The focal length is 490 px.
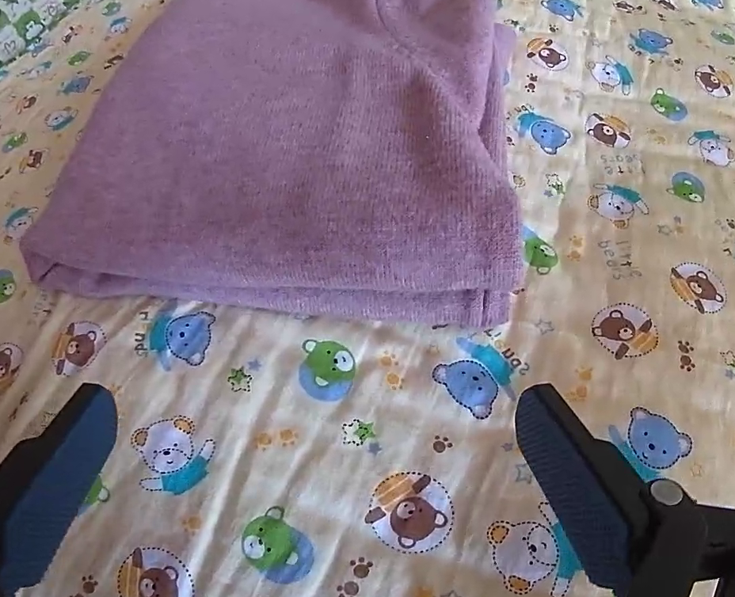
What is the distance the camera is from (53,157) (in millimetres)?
311

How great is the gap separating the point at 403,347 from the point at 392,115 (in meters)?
0.100

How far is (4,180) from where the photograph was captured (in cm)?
30.0

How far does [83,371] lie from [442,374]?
16.6 cm

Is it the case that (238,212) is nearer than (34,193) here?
Yes

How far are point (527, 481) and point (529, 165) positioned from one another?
0.178 m

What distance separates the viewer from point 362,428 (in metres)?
0.188

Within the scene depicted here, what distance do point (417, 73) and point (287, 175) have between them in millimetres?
80

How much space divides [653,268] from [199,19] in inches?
11.45

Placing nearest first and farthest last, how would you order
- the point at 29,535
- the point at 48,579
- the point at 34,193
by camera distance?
1. the point at 29,535
2. the point at 48,579
3. the point at 34,193

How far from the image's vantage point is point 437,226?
16.9 cm

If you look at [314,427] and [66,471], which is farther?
[314,427]

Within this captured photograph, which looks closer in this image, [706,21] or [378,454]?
[378,454]

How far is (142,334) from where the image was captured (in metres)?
0.213

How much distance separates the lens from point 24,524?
60 millimetres

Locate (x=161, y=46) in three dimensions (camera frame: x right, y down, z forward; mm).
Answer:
(-120, -147, 241)

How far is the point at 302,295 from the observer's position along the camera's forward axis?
0.670 feet

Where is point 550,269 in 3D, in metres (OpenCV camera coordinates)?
(0.090, -0.013, 0.229)

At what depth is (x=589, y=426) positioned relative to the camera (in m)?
0.174

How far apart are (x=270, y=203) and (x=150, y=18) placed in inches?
14.14

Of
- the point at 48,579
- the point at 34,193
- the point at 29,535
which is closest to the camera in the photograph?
the point at 29,535

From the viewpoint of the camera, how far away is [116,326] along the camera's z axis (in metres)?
0.216

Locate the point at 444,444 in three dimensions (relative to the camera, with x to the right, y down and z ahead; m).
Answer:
(0.031, 0.057, 0.183)
